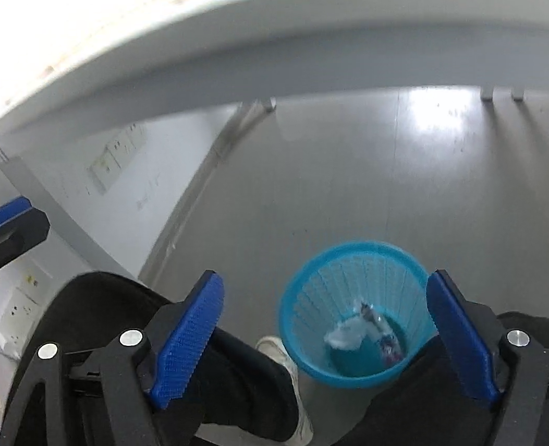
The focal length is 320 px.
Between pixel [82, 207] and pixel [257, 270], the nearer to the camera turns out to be pixel [82, 207].
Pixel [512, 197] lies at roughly 74.3 cm from the camera.
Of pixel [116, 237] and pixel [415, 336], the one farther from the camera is pixel [116, 237].
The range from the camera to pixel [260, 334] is 78.0 cm.
